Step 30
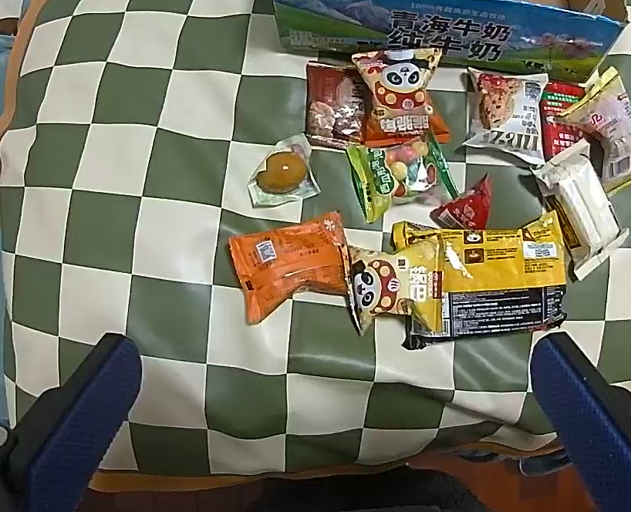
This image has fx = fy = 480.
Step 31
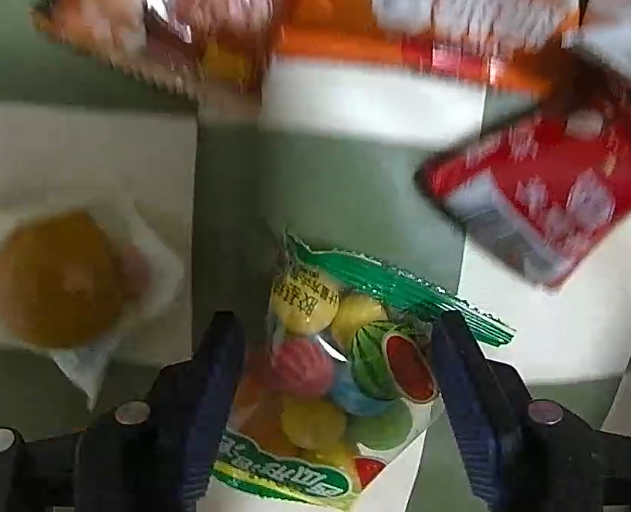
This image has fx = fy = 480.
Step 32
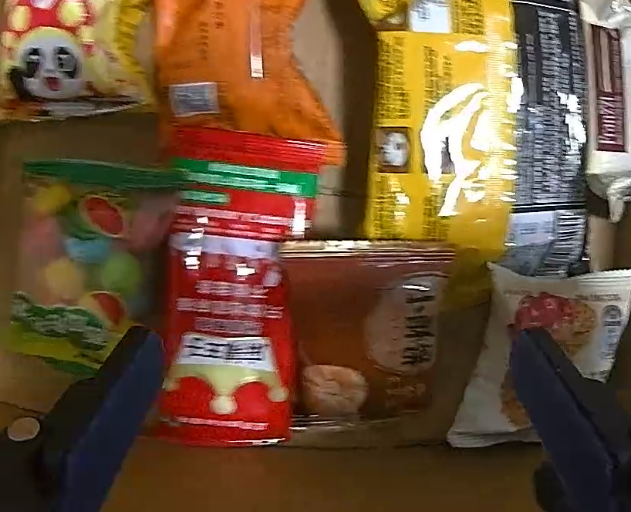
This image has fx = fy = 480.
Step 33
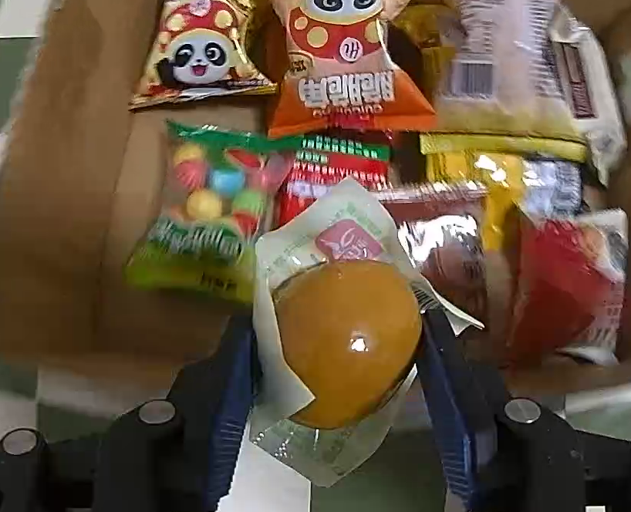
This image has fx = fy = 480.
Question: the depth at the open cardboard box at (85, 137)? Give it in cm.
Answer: 20.1

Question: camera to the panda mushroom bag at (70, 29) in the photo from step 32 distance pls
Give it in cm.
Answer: 14.0

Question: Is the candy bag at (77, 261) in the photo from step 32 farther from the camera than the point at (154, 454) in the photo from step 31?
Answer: Yes.

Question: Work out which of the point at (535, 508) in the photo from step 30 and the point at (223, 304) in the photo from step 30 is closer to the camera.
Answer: point at (223, 304) in the photo from step 30

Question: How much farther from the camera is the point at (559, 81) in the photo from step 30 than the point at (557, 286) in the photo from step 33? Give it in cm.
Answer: 15.7

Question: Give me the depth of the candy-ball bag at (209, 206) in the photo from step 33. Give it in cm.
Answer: 22.2

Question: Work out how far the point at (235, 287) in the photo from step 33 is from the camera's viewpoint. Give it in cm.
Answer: 22.8

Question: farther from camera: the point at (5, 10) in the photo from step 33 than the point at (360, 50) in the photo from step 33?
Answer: Yes.

